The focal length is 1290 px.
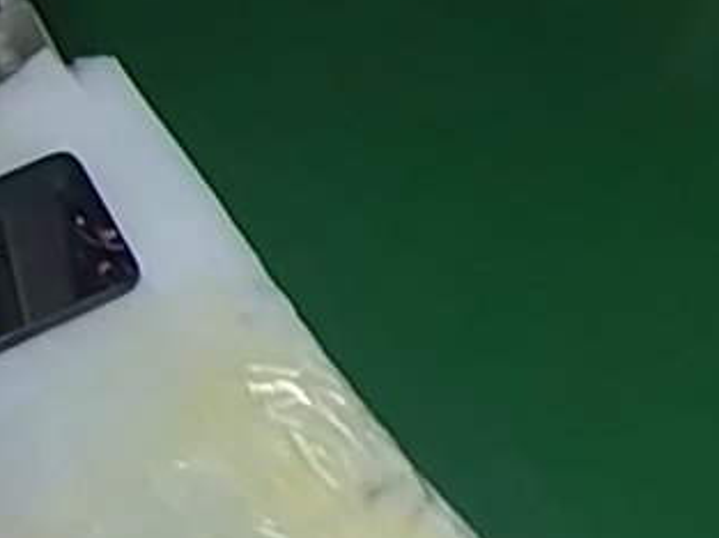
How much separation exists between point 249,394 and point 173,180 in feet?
0.350

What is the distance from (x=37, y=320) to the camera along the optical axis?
0.539 meters

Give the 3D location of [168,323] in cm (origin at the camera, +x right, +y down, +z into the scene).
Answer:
(-8.2, 2.3, 55.1)

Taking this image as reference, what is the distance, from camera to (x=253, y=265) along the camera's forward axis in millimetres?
568

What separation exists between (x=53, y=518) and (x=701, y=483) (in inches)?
17.25

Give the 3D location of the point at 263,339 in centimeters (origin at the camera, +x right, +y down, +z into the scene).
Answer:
(-4.2, 3.0, 55.5)

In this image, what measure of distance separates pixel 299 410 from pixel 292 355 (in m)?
0.025

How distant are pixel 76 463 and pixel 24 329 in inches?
2.44

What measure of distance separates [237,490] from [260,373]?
52mm

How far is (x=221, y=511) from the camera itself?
1.703 feet

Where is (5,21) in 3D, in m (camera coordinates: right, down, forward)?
(-0.163, -0.114, 0.585)

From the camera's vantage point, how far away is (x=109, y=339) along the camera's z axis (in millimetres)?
543

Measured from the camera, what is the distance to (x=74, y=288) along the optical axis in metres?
0.548

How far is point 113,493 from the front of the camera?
20.33 inches

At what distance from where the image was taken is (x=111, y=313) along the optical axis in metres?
0.547

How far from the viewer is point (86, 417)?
52.9 centimetres

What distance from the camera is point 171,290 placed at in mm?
558

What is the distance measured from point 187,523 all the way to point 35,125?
196mm
